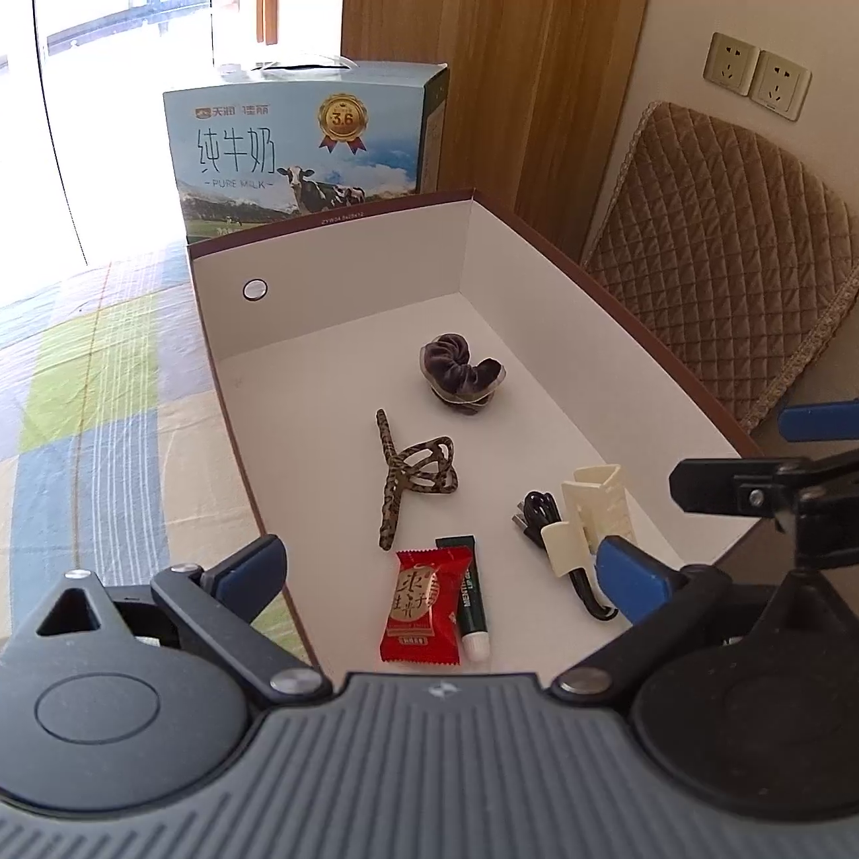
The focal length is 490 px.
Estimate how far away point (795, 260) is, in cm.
49.5
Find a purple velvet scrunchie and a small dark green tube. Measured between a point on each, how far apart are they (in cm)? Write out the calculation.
Purple velvet scrunchie: pixel (462, 373), depth ≈ 36.4 cm
Small dark green tube: pixel (470, 595), depth ≈ 28.4 cm
Gap across the image ≈ 14.0 cm
Depth gap = 36.4 - 28.4 = 8.0 cm
Total distance = √(gap across the image² + depth gap²) = √(14.0² + 8.0²) = 16.1 cm
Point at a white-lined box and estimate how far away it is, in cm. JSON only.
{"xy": [345, 310], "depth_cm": 42.8}
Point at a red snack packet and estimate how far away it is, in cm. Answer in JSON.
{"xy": [421, 606], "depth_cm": 25.5}
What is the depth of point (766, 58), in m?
0.434
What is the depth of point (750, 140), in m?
0.497
